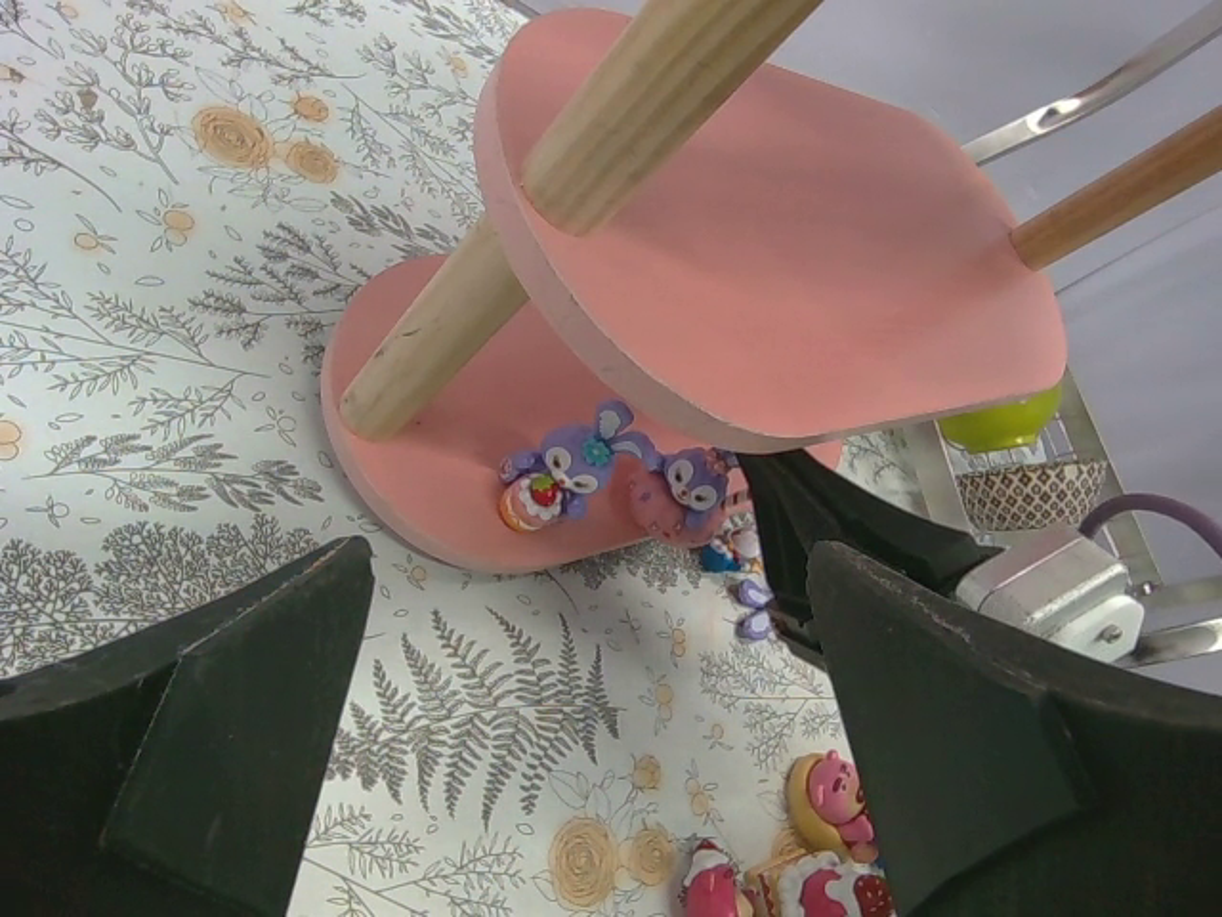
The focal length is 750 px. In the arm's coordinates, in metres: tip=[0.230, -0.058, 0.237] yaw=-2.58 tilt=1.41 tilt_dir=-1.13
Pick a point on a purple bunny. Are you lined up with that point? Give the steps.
Purple bunny: at (579, 453)
Where the gripper would land if lowered straight down: (282, 715)
Gap right in the picture ~ 0.087 m
Gap up in the picture ~ 0.113 m
Picture right, in the arm's axes = (cos(yaw), sin(yaw)) = (cos(-2.58), sin(-2.58)) = (-0.846, -0.533)
Picture up, in the arm's axes = (-sin(yaw), cos(yaw)) = (0.533, -0.846)
Move = gap right * picture right + gap up * picture up = 0.087 * (-0.846, -0.533) + 0.113 * (0.533, -0.846) = (-0.013, -0.142) m
New position = tip + move = (0.230, -0.058) + (-0.013, -0.142) = (0.217, -0.200) m
Length of the move = sqrt((-0.013)**2 + (-0.142)**2) = 0.143 m
Lined up (within 0.02 m)? 0.143 >= 0.02, so no
